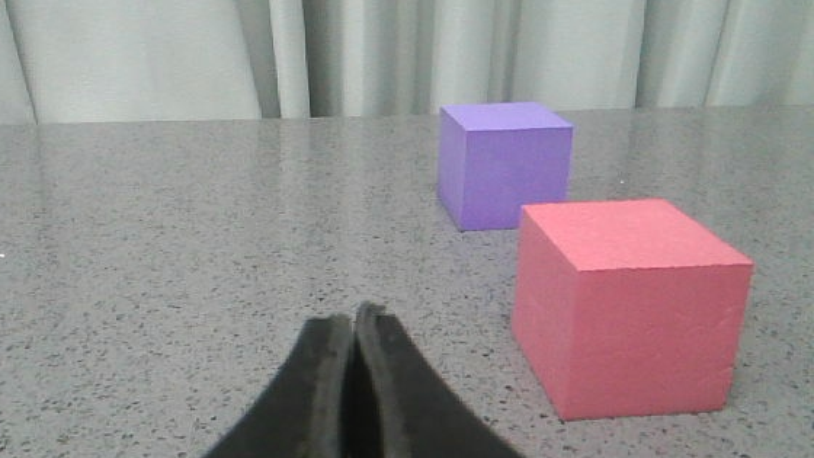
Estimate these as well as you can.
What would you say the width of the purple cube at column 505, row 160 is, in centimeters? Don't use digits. eight centimetres
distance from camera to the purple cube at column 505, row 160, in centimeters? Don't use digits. thirty-nine centimetres
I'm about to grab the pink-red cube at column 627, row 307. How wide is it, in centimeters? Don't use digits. eight centimetres
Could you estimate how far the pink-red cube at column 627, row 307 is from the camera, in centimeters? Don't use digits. twenty-four centimetres
